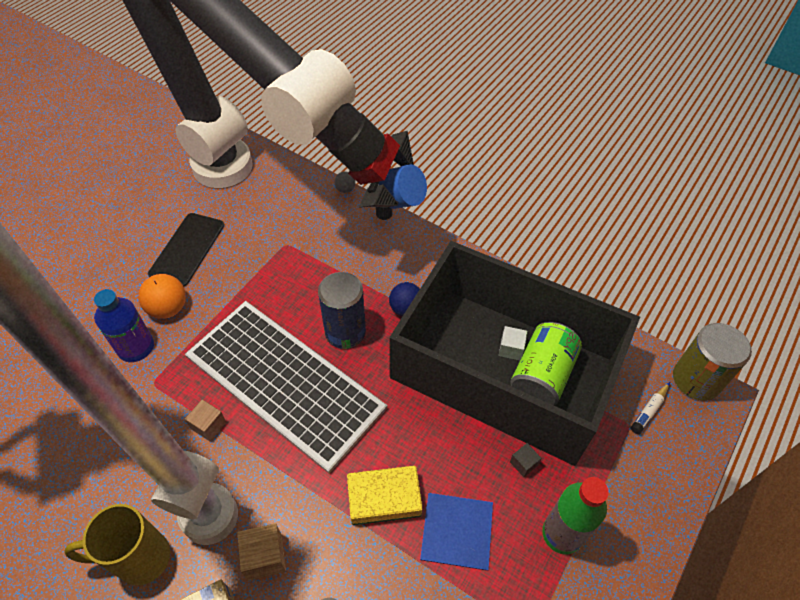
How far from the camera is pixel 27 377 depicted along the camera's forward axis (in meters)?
1.011

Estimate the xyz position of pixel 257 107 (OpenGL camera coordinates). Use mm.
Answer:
(-540, 729, -2485)

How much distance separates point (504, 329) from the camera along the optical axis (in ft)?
3.349

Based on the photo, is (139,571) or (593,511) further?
(139,571)

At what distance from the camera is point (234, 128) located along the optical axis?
1184 millimetres

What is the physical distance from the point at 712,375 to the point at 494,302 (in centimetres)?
33.6

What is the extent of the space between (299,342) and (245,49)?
43.3 cm

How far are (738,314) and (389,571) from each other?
153.8 centimetres

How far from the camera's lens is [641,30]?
278.8cm

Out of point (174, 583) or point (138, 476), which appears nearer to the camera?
point (174, 583)

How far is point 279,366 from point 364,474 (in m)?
0.222

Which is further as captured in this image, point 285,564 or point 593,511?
point 285,564

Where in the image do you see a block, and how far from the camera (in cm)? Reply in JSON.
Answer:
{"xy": [512, 343], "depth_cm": 100.6}

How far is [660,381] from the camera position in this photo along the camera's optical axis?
39.93 inches

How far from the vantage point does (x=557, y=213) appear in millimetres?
2186

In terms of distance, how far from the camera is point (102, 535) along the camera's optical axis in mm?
809

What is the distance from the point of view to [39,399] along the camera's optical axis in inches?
38.96

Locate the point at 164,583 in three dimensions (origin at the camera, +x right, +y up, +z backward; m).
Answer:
(-0.302, -0.364, -0.842)
